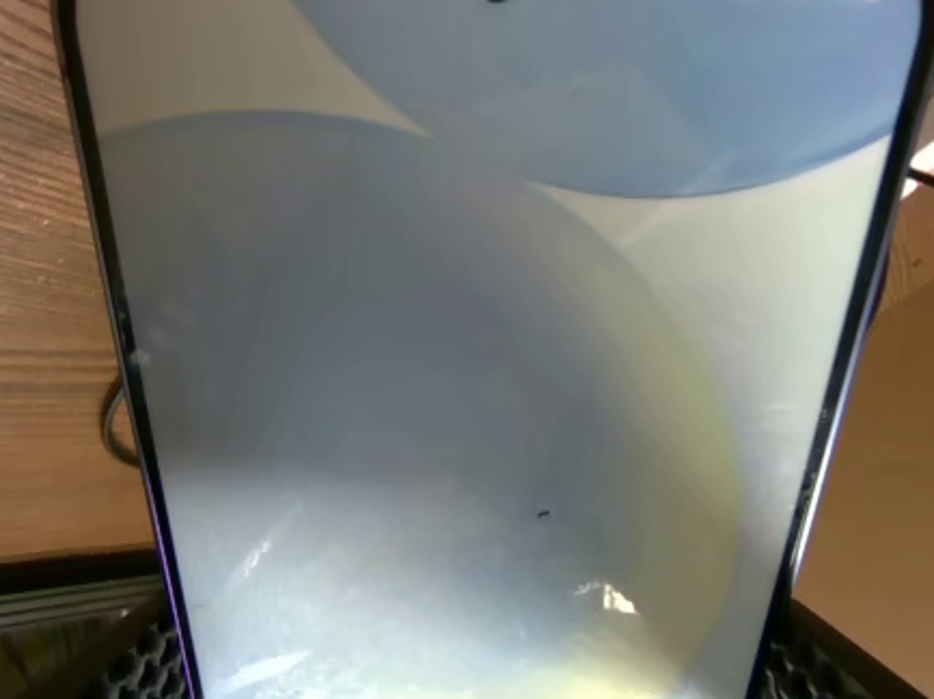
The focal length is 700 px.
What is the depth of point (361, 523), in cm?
8.0
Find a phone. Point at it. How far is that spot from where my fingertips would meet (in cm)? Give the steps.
Where the fingertips would meet: at (444, 637), depth ≈ 9.5 cm
Phone: at (490, 223), depth ≈ 6.6 cm
Ahead = object depth - fingertip depth = 6.6 - 9.5 = -2.9 cm
Right of the fingertips ≈ 0.5 cm
Down from the fingertips ≈ -4.9 cm
Total distance = √(ahead² + right² + down²) = √((-2.9)² + 0.5² + (-4.9)²) = 5.7 cm
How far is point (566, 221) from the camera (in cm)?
6.6
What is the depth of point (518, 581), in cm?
8.3
